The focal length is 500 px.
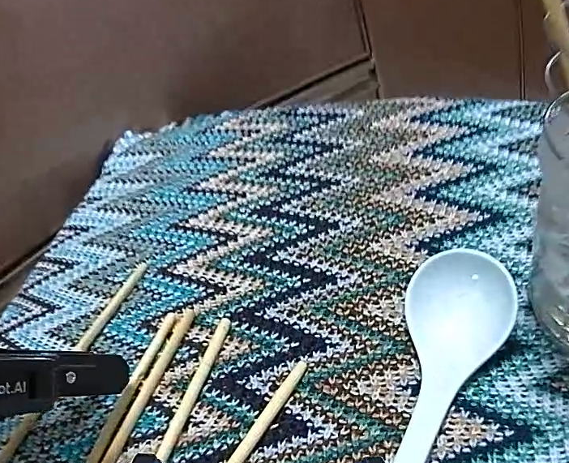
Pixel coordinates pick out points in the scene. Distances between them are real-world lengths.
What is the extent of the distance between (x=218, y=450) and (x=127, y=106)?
33.0 cm

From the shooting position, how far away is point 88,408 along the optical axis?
0.773 feet

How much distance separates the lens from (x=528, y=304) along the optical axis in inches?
8.39

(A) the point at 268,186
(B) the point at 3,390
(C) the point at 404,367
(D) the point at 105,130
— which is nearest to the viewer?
(B) the point at 3,390

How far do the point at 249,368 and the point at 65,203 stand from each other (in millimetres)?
297

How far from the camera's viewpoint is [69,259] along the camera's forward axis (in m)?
0.34

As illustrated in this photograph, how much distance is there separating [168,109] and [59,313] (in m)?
0.23

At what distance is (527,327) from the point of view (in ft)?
0.67

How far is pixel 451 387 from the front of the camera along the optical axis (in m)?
0.19

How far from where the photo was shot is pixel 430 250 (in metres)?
0.25

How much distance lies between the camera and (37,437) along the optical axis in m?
0.23

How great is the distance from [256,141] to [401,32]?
29.5 centimetres

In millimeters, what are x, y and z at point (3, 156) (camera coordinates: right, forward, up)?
(-239, 384, 76)

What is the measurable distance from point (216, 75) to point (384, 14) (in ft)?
0.69

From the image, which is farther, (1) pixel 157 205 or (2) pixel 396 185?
(1) pixel 157 205

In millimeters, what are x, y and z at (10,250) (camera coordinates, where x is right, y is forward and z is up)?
(-258, 425, -8)

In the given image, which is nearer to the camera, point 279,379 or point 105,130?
point 279,379

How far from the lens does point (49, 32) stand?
35.7 centimetres

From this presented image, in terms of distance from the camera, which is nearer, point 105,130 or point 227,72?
point 105,130

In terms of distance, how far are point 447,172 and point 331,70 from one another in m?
0.28

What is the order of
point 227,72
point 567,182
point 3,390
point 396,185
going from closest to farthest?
point 3,390, point 567,182, point 396,185, point 227,72

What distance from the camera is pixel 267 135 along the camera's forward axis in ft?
1.21

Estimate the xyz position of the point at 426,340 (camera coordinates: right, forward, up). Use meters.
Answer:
(0.061, 0.202, -0.044)
